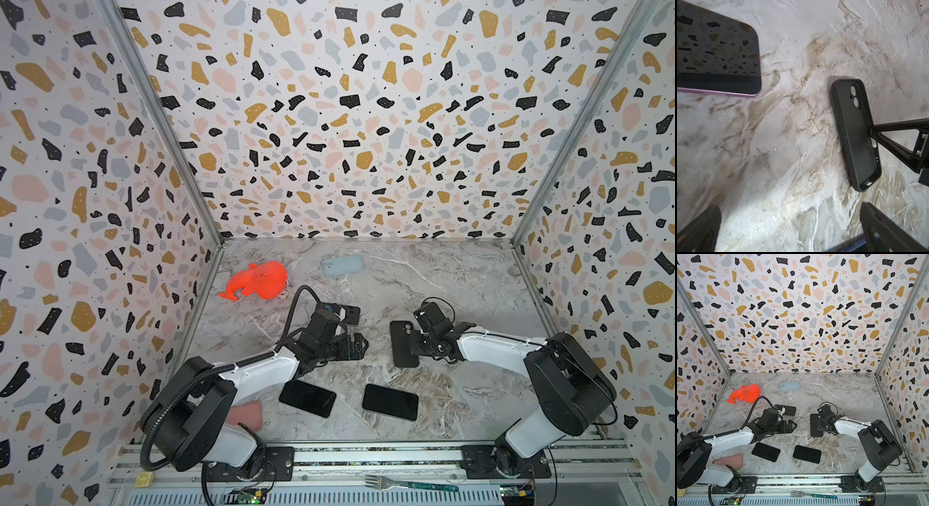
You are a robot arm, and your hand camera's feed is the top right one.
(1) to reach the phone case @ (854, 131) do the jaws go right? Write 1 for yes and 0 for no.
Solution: 1
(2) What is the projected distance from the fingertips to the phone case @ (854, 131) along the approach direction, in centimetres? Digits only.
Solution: 12.9
